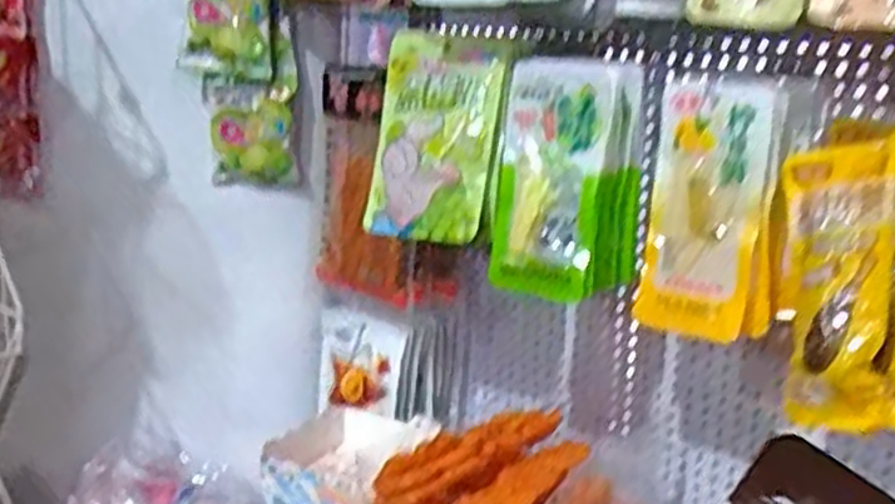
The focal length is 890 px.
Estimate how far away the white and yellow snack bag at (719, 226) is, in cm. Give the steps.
Opposite edges: (721, 78), (701, 339)
Actual span ≈ 18.9 cm
Span in pixels = √((721 − 701)² + (339 − 78)²) = 262 px
Depth = focal length × actual span ÷ span in pixels = 890 × 18.9 ÷ 262 = 64.2 cm
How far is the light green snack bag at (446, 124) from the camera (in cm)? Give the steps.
Opposite edges: (453, 37), (421, 240)
Actual span ≈ 17.0 cm
Span in pixels = √((453 − 421)² + (240 − 37)²) = 206 px
Depth = focal length × actual span ÷ span in pixels = 890 × 17.0 ÷ 206 = 73.4 cm
